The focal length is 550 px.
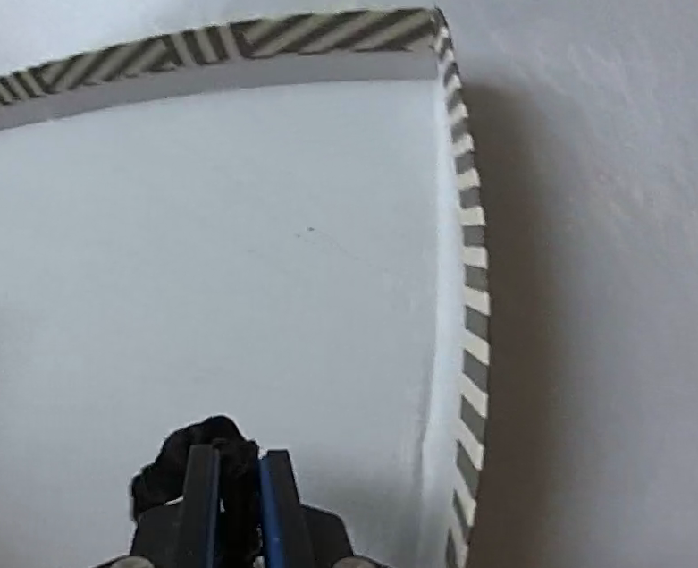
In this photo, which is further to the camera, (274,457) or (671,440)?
(671,440)

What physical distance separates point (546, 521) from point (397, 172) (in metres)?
0.126

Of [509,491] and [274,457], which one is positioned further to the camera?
[509,491]

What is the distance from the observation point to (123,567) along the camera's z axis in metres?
0.070

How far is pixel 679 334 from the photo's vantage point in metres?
0.158

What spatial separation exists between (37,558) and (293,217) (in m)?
0.152

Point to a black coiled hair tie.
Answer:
[199, 436]

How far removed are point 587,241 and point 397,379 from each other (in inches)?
3.20

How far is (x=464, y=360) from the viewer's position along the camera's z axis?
0.143 meters

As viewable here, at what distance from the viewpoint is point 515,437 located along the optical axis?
0.153 m

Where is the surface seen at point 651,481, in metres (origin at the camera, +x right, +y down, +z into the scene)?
(0.095, 0.056, 0.141)

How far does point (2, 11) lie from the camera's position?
0.872 ft

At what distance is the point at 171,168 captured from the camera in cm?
21.1

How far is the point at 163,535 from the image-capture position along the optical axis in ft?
0.271

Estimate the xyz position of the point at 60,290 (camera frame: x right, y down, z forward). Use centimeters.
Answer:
(-11.3, 0.1, 19.4)

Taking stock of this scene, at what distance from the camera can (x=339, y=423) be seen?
0.161 metres

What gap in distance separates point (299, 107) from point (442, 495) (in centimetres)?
15.4

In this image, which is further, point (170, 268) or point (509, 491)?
point (170, 268)
